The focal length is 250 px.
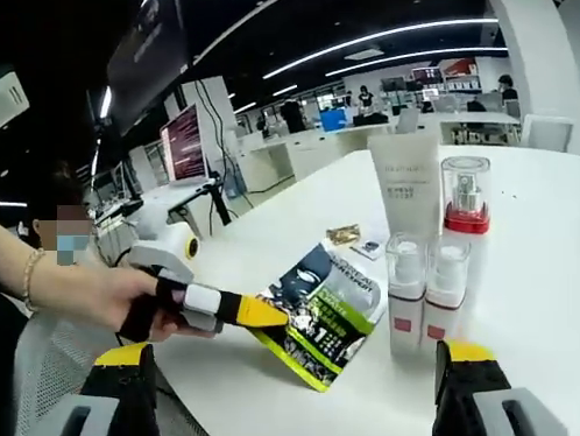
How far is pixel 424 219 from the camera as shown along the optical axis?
183 mm

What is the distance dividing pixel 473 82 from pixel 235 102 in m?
5.568

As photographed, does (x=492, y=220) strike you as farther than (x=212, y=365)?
Yes

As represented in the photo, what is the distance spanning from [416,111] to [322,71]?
4.356 metres

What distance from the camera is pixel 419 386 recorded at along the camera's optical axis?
0.508 feet

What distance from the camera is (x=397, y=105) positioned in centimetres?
475.2

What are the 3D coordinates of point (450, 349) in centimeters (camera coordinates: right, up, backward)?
(6.7, -5.3, -7.5)

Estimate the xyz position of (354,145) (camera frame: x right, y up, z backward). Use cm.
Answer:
(78.2, 89.9, -285.1)

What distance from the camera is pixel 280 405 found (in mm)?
181

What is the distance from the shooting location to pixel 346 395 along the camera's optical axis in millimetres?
173

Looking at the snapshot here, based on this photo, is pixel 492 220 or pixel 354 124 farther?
pixel 354 124

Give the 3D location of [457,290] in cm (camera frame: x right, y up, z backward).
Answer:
(11.1, -4.6, -13.0)

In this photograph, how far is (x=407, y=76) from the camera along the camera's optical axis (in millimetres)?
4433

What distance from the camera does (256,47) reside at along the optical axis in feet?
12.583

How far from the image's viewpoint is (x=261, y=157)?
3852mm

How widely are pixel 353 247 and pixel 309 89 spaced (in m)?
5.948

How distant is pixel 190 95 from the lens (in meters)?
4.154

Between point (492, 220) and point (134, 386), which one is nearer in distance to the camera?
point (134, 386)

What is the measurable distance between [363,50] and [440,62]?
1.828 m

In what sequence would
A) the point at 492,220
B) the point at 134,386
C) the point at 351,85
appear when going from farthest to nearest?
the point at 351,85
the point at 492,220
the point at 134,386

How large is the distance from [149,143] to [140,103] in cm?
499.7

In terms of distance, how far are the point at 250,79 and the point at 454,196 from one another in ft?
19.952

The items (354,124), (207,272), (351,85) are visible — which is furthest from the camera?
(351,85)
